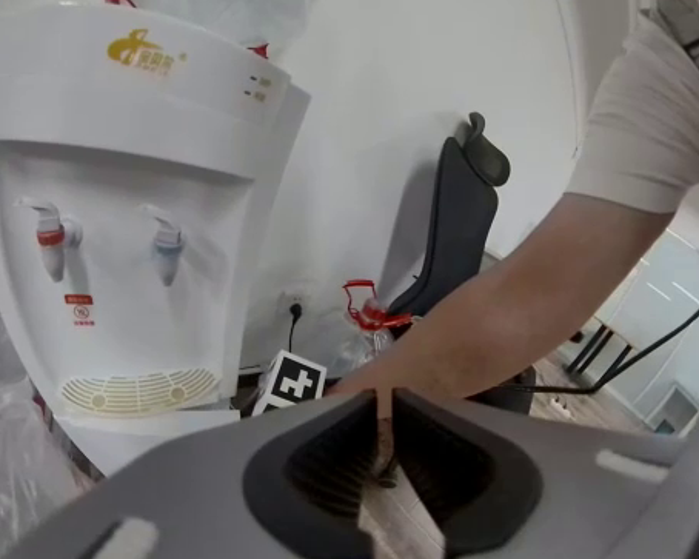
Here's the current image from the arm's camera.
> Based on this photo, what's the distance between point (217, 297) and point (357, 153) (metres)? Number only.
0.472
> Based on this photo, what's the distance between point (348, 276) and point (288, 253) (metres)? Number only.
0.218
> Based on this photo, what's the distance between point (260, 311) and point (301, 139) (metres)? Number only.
0.462
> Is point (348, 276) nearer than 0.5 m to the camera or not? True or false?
false
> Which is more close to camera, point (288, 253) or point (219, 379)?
point (219, 379)
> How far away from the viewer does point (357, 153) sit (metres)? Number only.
0.544
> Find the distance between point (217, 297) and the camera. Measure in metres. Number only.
0.269
